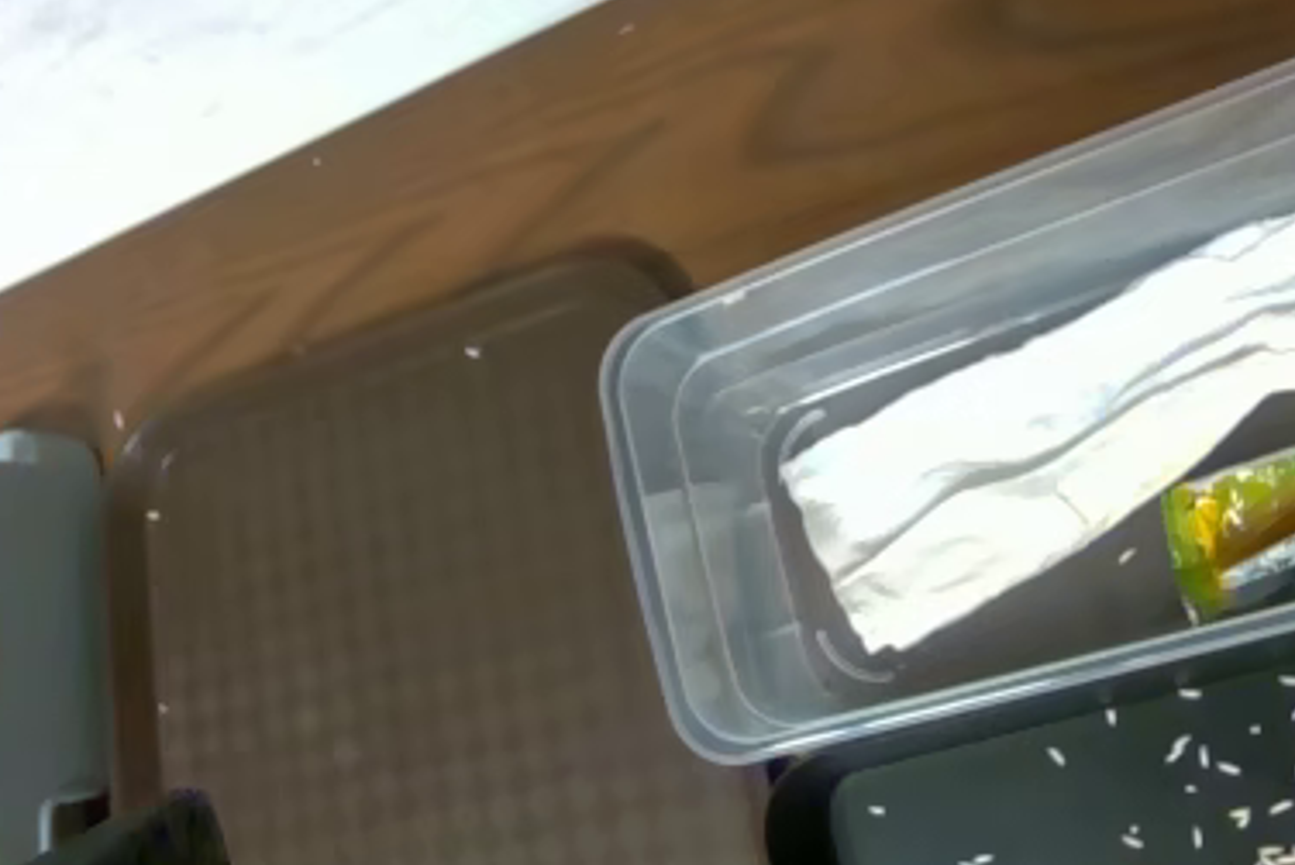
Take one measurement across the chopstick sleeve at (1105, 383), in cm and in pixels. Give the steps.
True span ≈ 6.4 cm
Endpoints: (1071, 320), (1163, 490)
Apparent span = sqrt((1163 - 1071)^2 + (490 - 320)^2) = 193 px
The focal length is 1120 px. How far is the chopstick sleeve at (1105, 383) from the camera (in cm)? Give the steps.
Distance from the camera = focal length * true span / apparent span = 1120 * 6.4 / 193 = 37.1 cm
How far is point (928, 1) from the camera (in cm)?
42.7
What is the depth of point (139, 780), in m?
0.497
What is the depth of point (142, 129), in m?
0.492
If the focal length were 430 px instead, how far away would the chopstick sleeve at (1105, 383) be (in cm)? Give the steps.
Distance from the camera = focal length * true span / apparent span = 430 * 6.4 / 193 = 14.3 cm
